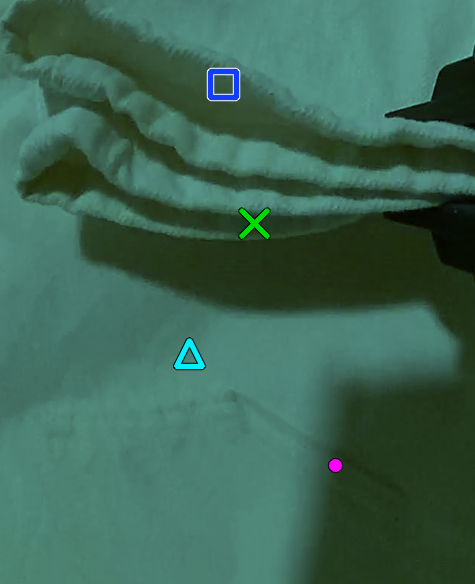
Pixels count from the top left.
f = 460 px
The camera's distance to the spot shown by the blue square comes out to 8.6 cm.
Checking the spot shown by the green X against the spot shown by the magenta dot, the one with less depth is the spot shown by the green X.
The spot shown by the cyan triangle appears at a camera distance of 14.4 cm.
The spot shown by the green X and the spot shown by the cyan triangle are 5.8 cm apart.
